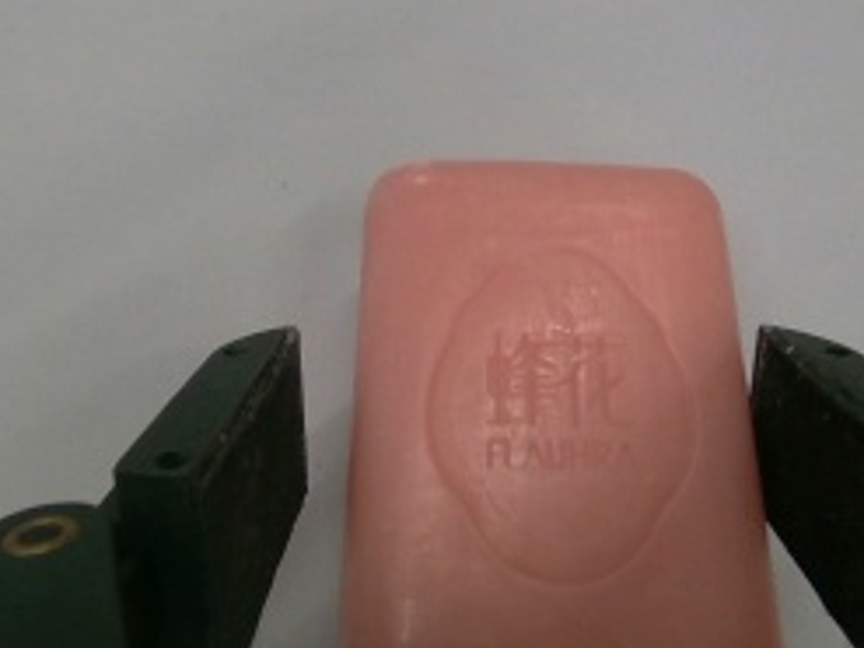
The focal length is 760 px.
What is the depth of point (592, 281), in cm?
10.3
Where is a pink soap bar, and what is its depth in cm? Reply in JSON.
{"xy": [564, 618], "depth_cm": 7.4}
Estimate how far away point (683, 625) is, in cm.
7.5
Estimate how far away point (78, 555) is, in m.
0.063
